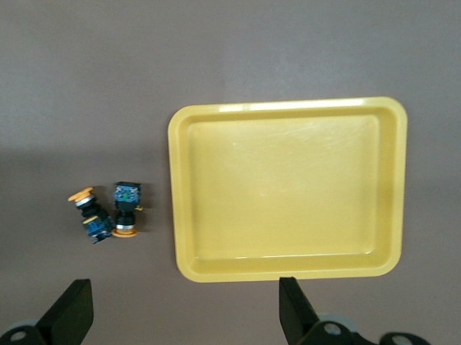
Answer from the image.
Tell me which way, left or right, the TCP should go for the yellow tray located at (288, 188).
right
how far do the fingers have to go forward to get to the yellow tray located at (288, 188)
31.8 centimetres
